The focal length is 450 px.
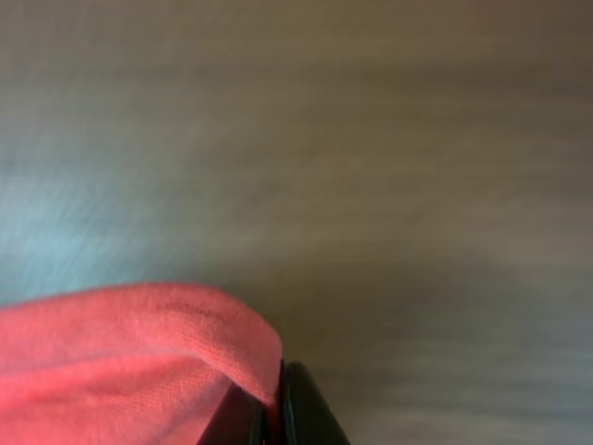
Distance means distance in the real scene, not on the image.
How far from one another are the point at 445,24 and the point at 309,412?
16.0cm

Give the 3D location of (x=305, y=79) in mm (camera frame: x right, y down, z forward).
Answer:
(4, -58, 181)

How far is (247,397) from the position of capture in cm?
7.4

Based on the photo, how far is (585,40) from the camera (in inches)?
6.64

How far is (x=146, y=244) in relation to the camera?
0.612ft

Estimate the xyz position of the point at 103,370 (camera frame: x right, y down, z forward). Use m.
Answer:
(-0.070, 0.053, 0.160)

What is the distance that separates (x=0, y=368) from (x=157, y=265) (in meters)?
0.069

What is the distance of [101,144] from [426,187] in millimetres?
137

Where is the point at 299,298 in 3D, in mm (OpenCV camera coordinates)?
(1, 30, 178)

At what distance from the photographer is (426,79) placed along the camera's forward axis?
0.575 feet

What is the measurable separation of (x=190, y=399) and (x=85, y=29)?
16.3 cm

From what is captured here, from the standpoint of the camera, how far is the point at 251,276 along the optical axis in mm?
181

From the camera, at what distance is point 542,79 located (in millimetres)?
170

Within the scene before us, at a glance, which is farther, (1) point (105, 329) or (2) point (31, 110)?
(2) point (31, 110)

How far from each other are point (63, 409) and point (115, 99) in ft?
0.413

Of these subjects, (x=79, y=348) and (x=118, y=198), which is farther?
(x=118, y=198)

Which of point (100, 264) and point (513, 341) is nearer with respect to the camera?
point (513, 341)

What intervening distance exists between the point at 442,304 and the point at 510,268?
0.092 ft

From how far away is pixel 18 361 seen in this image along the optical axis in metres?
0.166

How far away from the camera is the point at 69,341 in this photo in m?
0.163

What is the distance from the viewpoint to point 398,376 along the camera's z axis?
17.2cm
